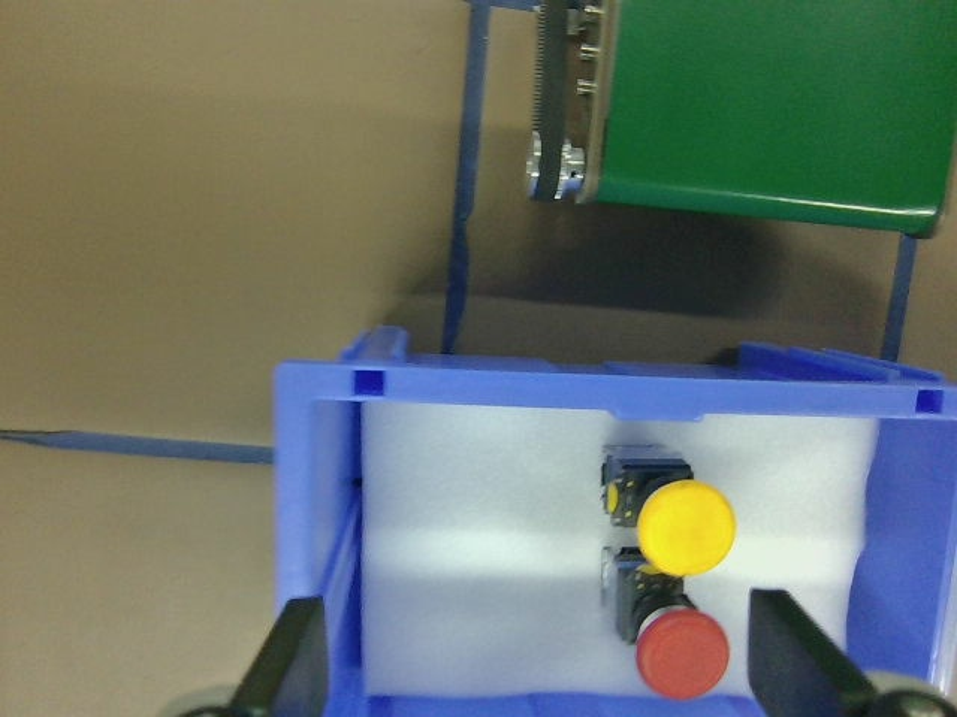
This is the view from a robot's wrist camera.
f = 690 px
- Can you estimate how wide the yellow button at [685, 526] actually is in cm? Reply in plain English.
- Close to 3.9 centimetres.
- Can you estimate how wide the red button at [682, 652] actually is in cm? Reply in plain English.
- Close to 3.7 centimetres.
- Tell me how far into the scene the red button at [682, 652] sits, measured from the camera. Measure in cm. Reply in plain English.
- Maybe 27.4 centimetres.
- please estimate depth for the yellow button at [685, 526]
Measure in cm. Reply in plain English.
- 26.8 centimetres from the camera.
